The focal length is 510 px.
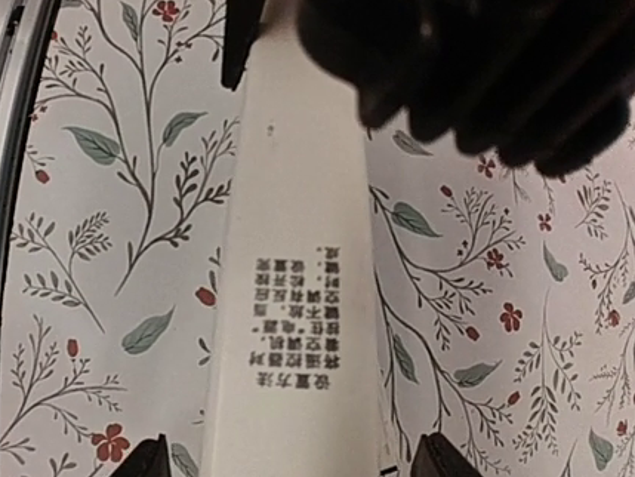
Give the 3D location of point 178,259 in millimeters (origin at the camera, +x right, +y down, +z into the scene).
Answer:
(-68, 11, 240)

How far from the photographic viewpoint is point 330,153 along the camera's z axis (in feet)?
0.346

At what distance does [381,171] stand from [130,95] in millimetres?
144

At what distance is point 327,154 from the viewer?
0.105 m

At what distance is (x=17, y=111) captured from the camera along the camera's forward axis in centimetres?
23.1

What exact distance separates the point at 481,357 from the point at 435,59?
26.5 cm

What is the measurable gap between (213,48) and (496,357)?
0.240 m

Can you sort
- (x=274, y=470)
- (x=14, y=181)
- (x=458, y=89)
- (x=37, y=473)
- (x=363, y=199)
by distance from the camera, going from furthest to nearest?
(x=14, y=181), (x=37, y=473), (x=363, y=199), (x=274, y=470), (x=458, y=89)

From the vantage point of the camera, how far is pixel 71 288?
0.730ft

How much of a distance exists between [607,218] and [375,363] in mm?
314

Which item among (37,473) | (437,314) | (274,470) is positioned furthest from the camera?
(437,314)

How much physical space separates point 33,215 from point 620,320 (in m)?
0.369

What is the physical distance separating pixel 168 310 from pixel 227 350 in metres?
0.163

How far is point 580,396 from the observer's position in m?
0.287

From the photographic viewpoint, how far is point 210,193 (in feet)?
0.824

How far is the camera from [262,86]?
114 mm

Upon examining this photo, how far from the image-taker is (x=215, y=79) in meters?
0.265

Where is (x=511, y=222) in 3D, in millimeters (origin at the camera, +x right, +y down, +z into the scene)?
(120, -8, 297)

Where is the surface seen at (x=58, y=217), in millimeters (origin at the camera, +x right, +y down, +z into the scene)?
(-128, -9, 227)

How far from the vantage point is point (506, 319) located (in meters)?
0.282

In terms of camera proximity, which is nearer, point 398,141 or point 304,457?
point 304,457

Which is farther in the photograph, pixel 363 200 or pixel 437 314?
pixel 437 314
